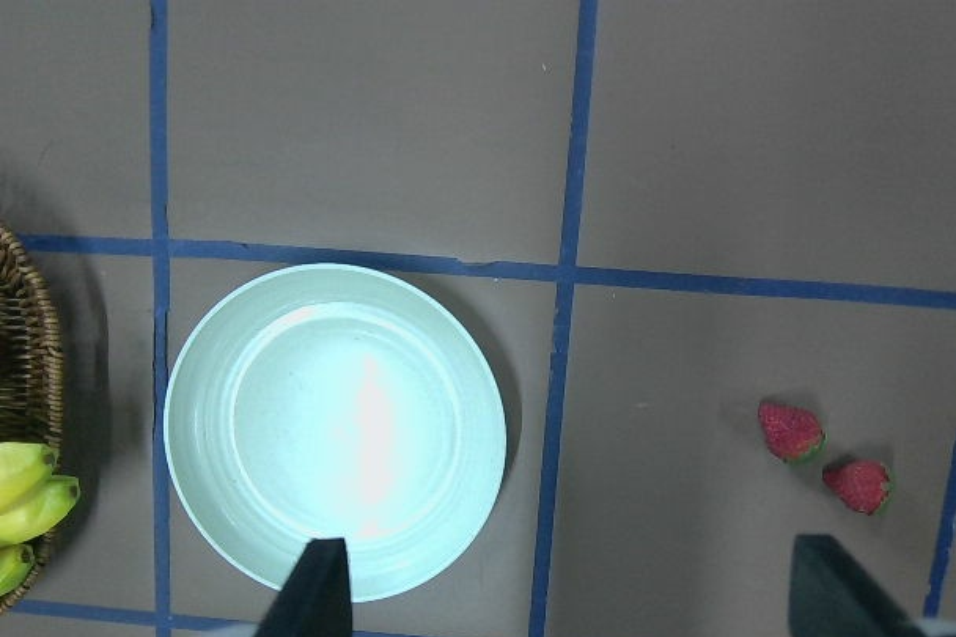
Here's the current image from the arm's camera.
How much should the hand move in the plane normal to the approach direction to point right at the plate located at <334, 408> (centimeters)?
Left by 12.5 cm, then down by 3.8 cm.
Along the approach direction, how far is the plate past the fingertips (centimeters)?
27.0 cm.
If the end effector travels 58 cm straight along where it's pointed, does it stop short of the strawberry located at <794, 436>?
No.
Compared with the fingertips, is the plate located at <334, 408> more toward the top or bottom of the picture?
Top.
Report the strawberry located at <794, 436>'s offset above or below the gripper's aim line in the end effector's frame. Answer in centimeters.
Down by 4.5 cm.
